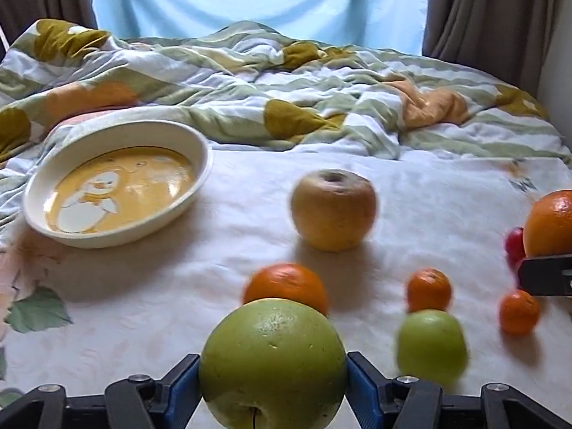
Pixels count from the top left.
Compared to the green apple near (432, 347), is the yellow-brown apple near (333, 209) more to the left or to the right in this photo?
left
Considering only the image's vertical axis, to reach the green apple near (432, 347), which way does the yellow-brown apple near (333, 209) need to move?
down
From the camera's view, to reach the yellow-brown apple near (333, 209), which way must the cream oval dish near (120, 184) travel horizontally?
right
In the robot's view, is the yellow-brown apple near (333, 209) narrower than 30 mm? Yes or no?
no
